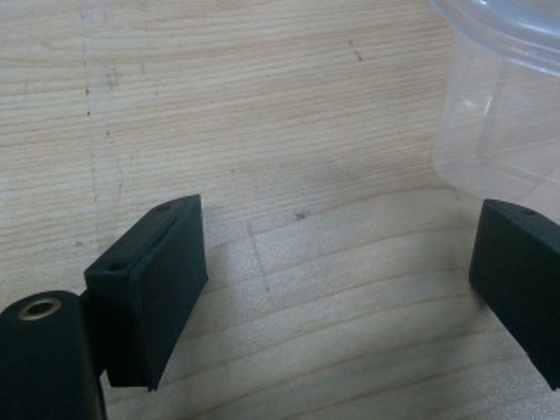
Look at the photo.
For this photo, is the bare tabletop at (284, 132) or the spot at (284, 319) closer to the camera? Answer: the spot at (284, 319)
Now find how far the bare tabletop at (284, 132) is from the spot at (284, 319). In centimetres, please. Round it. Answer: 6cm
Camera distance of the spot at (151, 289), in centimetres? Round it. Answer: 7cm
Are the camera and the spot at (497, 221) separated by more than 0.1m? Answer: no
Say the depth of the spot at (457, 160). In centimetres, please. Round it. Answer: 12cm
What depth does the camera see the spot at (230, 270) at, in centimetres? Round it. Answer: 11cm
